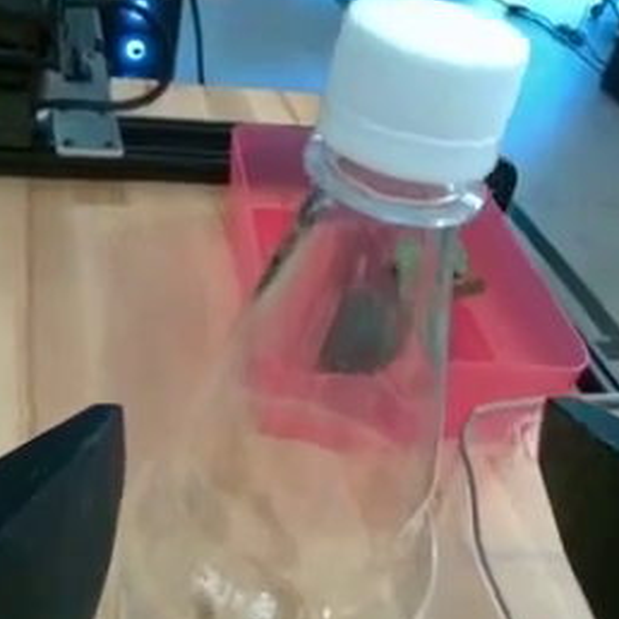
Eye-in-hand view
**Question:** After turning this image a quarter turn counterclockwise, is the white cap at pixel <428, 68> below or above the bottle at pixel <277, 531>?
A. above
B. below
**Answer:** A

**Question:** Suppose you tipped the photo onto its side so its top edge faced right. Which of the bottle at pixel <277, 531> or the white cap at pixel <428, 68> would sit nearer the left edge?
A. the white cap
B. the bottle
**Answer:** B

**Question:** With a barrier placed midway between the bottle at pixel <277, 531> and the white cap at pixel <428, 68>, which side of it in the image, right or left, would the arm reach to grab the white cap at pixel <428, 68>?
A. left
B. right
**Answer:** B

